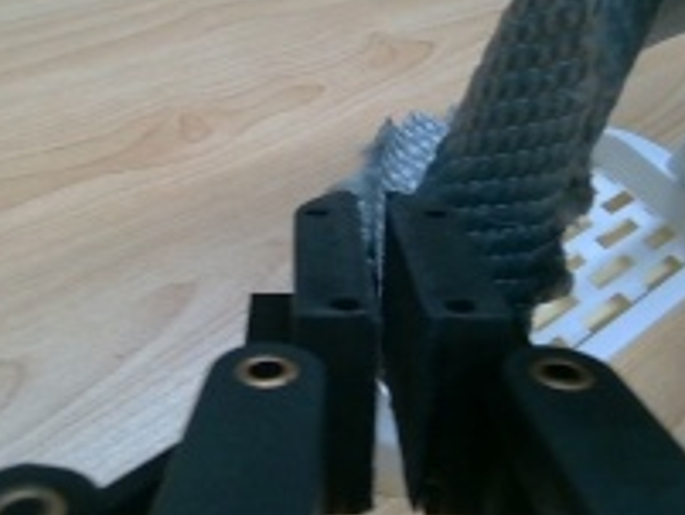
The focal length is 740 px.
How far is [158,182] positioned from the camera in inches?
9.21

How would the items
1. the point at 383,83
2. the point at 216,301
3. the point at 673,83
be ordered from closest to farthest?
1. the point at 216,301
2. the point at 383,83
3. the point at 673,83

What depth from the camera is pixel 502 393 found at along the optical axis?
0.072 metres

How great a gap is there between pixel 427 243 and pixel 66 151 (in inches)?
6.89

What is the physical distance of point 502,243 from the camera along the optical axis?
0.422 ft

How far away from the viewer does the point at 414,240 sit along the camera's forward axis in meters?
0.093

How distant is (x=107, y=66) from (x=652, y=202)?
20.1 centimetres

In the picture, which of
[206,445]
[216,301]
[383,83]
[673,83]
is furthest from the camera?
[673,83]

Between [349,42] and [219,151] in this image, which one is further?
[349,42]

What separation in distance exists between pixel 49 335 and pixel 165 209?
0.183 feet

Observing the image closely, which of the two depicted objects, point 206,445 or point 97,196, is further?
point 97,196

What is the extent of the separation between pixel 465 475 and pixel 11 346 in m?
0.144

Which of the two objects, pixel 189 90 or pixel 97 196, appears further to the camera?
pixel 189 90

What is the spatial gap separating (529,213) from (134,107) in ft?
0.560

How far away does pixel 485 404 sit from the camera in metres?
0.077

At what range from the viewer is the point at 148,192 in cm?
23.0

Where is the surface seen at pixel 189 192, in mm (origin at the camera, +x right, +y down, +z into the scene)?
(-49, -21, 234)

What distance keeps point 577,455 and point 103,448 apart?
14.1cm

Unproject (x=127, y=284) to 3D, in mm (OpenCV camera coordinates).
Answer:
(-61, 8, 207)

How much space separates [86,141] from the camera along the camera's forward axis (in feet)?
0.781

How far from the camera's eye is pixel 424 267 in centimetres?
8.7

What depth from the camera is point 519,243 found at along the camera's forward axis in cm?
12.9

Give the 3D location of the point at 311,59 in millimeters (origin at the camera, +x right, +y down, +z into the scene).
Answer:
(-13, -81, 298)
